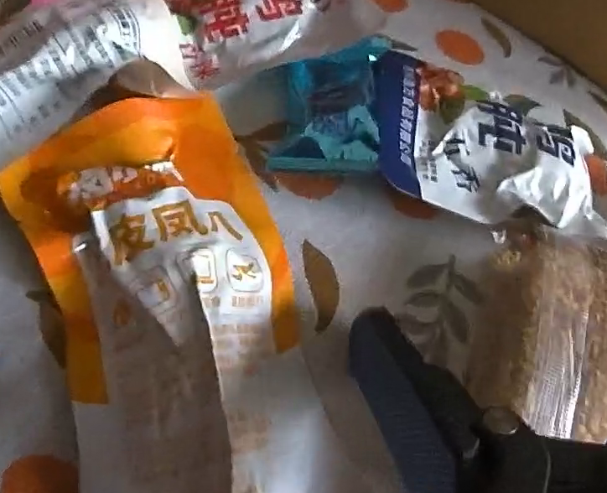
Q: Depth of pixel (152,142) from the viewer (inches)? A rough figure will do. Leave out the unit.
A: 5
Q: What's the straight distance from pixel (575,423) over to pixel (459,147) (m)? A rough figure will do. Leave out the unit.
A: 0.08
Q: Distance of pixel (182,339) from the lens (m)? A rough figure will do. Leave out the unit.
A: 0.10
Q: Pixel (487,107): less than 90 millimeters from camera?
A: No.
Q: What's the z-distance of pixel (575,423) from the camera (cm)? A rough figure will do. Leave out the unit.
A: 10
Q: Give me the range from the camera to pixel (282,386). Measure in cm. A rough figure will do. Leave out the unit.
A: 11
